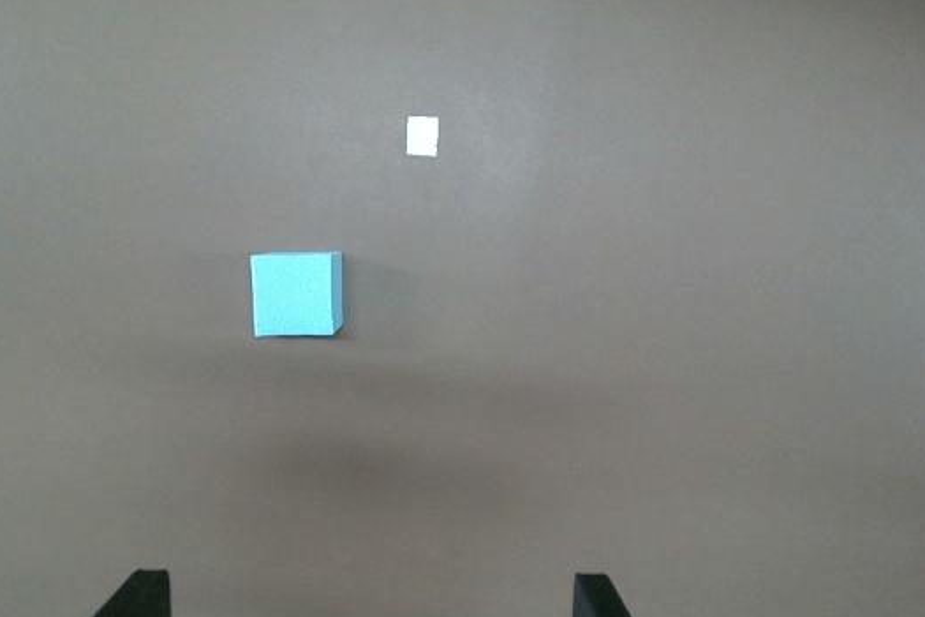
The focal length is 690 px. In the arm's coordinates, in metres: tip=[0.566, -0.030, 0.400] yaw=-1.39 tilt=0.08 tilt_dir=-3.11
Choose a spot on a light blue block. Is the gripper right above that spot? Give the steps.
Light blue block: at (296, 286)
Spot straight below the gripper: (411, 320)
Gap right in the image ≈ -0.082 m
Gap up in the image ≈ 0.036 m
Image right, in the arm's axes = (cos(yaw), sin(yaw)) = (cos(-1.39), sin(-1.39)) = (0.180, -0.984)
Image up, in the arm's axes = (-sin(yaw), cos(yaw)) = (0.984, 0.180)
Move = gap right × image right + gap up × image up = -0.082 × (0.180, -0.984) + 0.036 × (0.984, 0.180) = (0.021, 0.087) m
New position = tip + move = (0.566, -0.030) + (0.021, 0.087) = (0.587, 0.057) m
Distance to move = √(0.021² + 0.087²) = 0.089 m
Lined up (within 0.02 m)? 0.089 ≥ 0.02, so no
